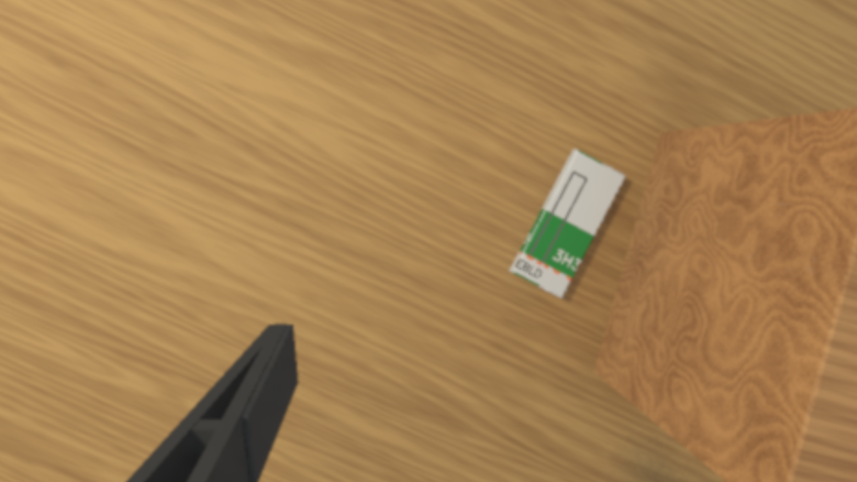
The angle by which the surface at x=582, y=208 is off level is 0°.
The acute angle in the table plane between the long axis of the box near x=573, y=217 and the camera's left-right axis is 62°.
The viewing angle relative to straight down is 8°.
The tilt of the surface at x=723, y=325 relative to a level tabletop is 90°.
